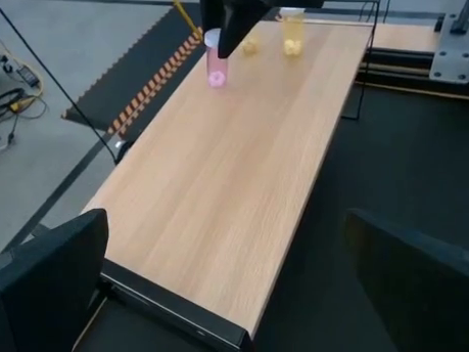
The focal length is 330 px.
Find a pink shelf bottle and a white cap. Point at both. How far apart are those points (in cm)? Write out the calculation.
Pink shelf bottle: at (217, 64), depth ≈ 36.1 cm
White cap: at (212, 35), depth ≈ 33.6 cm
Gap in the image plane ≈ 2.4 cm
Depth gap = 36.1 - 33.6 = 2.5 cm
Distance = √(gap in the image plane² + depth gap²) = √(2.4² + 2.5²) = 3.5 cm
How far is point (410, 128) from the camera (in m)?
0.478
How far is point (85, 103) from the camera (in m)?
2.248
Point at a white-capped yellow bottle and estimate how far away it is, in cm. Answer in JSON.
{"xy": [291, 30], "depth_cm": 39.0}
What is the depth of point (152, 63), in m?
2.354
